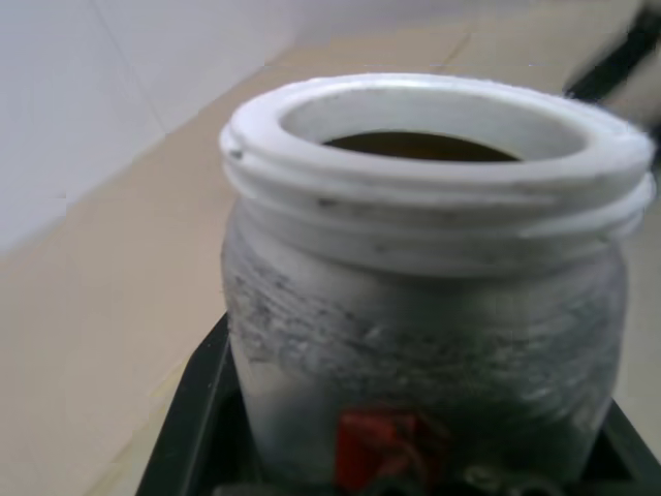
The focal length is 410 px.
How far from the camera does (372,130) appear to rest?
6.5cm

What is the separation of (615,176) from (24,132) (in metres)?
0.56

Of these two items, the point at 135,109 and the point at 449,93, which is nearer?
the point at 449,93

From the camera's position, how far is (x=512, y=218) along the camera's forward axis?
52 mm

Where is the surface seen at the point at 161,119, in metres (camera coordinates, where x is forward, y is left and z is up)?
(0.573, 0.239, 0.185)

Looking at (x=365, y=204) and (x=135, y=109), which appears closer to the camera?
(x=365, y=204)

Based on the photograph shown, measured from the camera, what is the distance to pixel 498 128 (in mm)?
63

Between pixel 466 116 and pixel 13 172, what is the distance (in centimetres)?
53.8

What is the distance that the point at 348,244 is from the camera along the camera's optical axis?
0.174ft

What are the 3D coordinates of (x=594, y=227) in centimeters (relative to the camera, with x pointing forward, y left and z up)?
(6.2, -4.0, 0.3)

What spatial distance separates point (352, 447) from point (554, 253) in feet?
0.12

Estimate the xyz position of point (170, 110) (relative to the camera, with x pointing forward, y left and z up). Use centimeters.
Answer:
(58.2, 22.9, 20.1)

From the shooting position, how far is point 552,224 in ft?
0.18

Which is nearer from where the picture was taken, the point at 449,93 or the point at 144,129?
the point at 449,93

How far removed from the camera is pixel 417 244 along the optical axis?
2.07 inches

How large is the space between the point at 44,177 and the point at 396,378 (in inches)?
21.73

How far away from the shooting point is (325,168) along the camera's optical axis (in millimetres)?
51

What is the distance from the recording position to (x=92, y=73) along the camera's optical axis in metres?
0.49

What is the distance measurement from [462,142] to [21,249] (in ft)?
1.83

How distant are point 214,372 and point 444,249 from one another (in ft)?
0.13

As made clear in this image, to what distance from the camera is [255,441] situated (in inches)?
2.35
